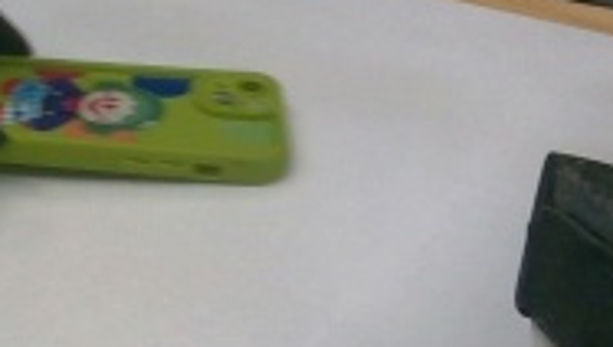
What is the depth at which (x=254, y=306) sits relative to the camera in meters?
0.238

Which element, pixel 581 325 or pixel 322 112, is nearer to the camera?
pixel 581 325

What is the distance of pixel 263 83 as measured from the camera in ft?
1.073

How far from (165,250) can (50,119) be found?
8.5cm

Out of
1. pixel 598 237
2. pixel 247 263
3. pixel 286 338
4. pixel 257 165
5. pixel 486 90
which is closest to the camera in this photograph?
pixel 598 237

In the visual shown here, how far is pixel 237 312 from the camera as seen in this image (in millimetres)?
236

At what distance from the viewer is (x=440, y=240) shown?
0.276 m

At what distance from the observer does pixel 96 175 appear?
0.293 metres

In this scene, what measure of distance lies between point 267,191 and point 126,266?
0.070 m

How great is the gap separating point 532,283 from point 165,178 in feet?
0.709

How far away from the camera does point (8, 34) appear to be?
1.061ft

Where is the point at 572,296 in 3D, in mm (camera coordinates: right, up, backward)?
(29, -14, -90)

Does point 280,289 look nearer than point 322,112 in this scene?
Yes

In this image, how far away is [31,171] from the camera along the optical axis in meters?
0.290

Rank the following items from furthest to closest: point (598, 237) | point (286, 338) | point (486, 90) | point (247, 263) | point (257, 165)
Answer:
point (486, 90)
point (257, 165)
point (247, 263)
point (286, 338)
point (598, 237)

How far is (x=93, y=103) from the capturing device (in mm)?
305

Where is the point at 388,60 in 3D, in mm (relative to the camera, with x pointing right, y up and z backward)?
(42, 61, -400)

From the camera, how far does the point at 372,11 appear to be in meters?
0.459

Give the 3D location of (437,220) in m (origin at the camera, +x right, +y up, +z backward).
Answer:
(0.047, -0.018, -0.284)

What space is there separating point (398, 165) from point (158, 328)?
13.4 centimetres

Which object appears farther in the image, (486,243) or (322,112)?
(322,112)

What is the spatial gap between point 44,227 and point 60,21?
0.210 meters

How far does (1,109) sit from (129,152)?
6.5cm
